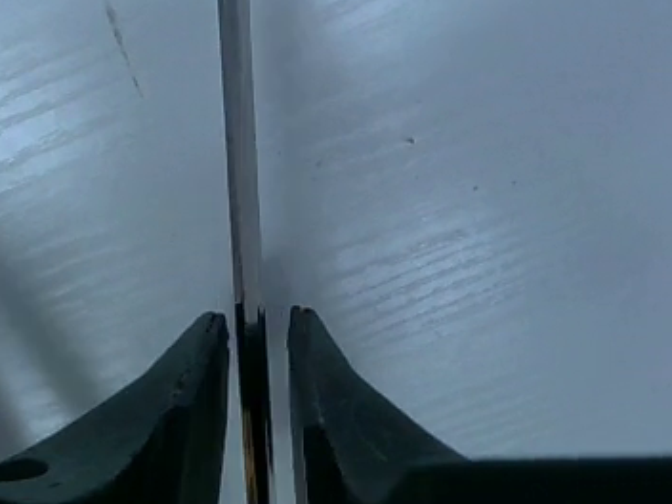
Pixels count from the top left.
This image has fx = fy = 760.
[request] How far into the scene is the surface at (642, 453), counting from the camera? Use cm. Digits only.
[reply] 18.6
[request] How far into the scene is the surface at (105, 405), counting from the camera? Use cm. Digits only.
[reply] 9.7
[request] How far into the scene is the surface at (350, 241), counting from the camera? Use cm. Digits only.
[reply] 16.1
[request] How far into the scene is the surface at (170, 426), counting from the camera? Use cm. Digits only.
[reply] 8.9
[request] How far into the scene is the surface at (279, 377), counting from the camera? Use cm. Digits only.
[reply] 16.3
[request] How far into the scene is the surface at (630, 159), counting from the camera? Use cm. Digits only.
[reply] 16.6
